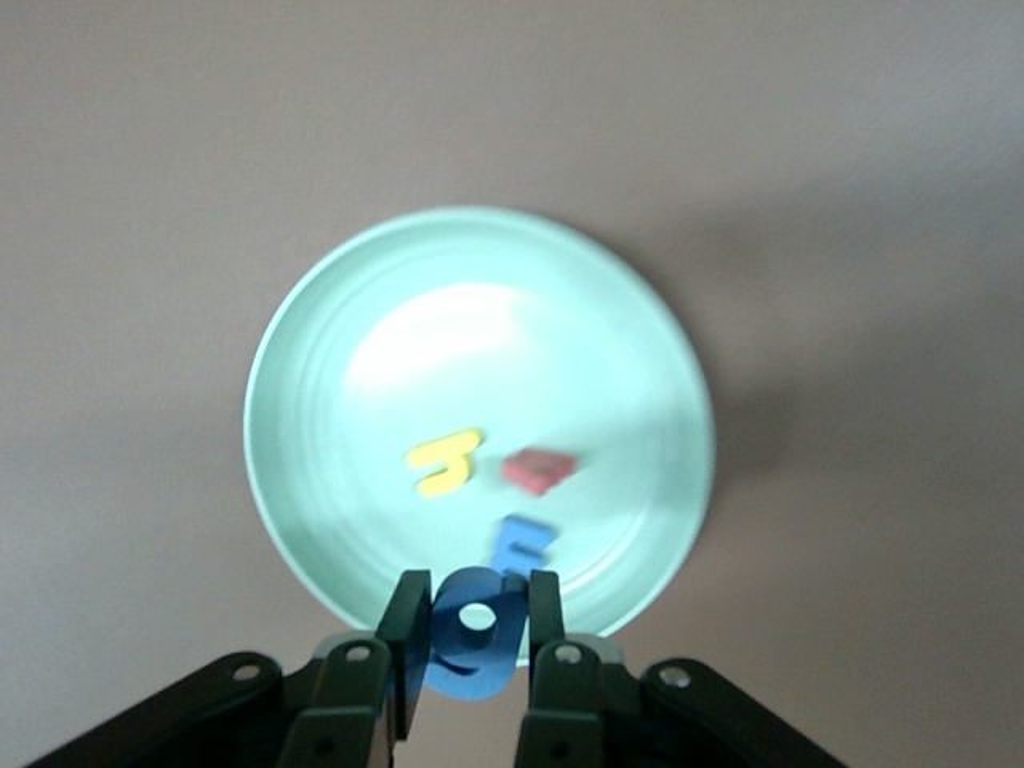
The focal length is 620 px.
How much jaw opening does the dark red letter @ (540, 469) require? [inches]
Around 0.8in, I'd say.

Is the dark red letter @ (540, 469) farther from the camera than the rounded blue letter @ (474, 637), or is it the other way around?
Looks like the dark red letter.

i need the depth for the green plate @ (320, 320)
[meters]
Its depth is about 0.270m.

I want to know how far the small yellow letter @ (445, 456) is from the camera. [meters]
Around 0.281m.

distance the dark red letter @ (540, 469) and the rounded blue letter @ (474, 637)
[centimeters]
My estimate is 12.7cm.

